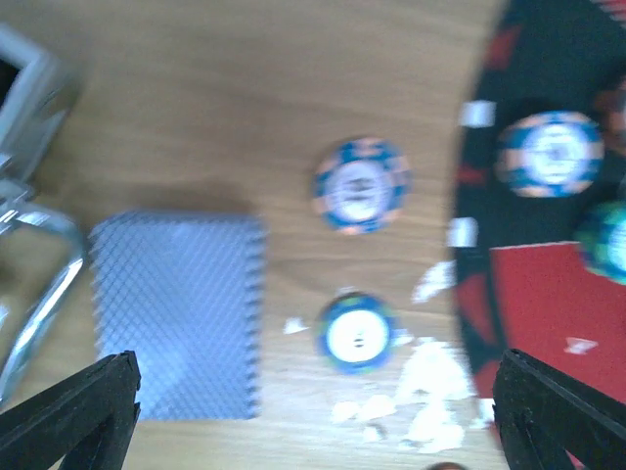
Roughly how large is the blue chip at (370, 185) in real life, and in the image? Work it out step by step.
Actual span ≈ 4.8 cm
Opposite edges: (314, 185), (410, 185)
Apparent span = 410 - 314 = 96 px
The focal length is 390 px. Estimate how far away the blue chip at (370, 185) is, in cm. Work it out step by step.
Depth = focal length * actual span / apparent span = 390 * 4.8 / 96 = 19.5 cm
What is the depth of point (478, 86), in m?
0.185
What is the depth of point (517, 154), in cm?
17.5
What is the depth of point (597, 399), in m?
0.067
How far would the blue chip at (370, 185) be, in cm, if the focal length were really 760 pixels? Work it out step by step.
Depth = focal length * actual span / apparent span = 760 * 4.8 / 96 = 38.0 cm
